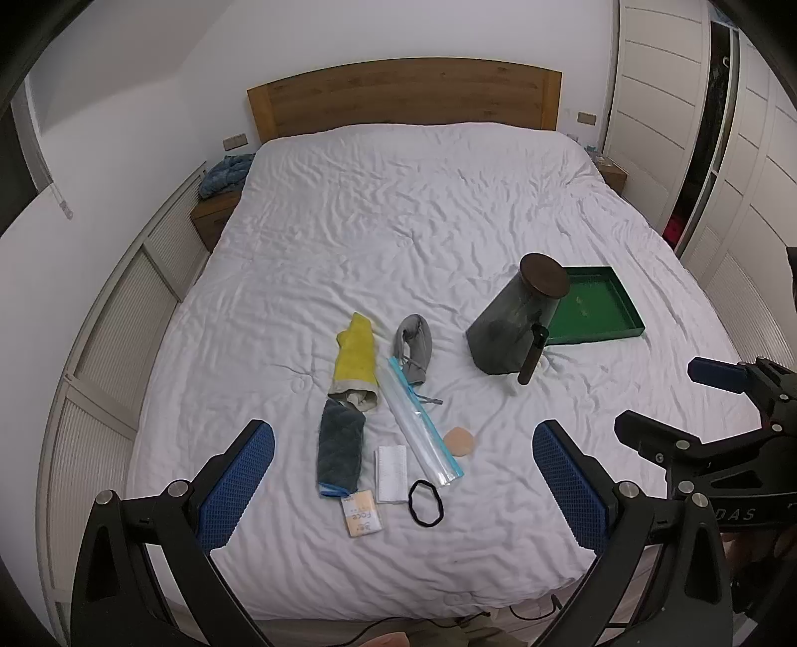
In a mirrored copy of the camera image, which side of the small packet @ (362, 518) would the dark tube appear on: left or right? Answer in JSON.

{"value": "left"}

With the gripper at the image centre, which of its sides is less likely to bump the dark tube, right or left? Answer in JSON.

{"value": "left"}

